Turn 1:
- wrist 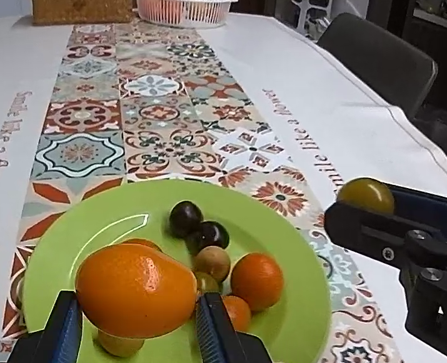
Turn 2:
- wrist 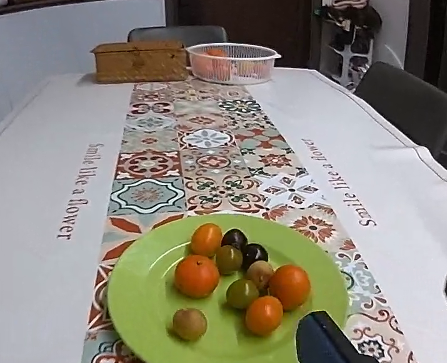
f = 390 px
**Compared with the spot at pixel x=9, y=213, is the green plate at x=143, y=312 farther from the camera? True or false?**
False.

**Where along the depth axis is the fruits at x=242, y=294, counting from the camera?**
32 cm.

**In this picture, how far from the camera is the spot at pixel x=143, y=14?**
181 cm.

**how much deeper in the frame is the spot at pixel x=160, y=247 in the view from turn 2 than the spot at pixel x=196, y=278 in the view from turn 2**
5 cm.

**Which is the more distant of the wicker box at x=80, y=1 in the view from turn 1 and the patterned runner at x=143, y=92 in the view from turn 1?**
The wicker box.

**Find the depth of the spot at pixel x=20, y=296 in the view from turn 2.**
32 cm.

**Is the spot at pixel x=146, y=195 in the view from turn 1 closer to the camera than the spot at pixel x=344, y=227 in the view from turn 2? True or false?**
True.

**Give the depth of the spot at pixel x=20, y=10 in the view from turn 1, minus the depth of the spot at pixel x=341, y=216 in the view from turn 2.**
107 cm.

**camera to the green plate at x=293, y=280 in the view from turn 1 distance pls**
28 cm.

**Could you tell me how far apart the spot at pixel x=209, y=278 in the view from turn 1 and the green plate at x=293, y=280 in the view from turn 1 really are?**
7 cm.

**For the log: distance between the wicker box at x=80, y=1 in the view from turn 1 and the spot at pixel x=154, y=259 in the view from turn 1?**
90 cm.

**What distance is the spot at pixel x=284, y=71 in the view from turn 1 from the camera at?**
71 cm.

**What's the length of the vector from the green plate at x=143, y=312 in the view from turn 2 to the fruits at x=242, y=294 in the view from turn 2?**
9 cm.

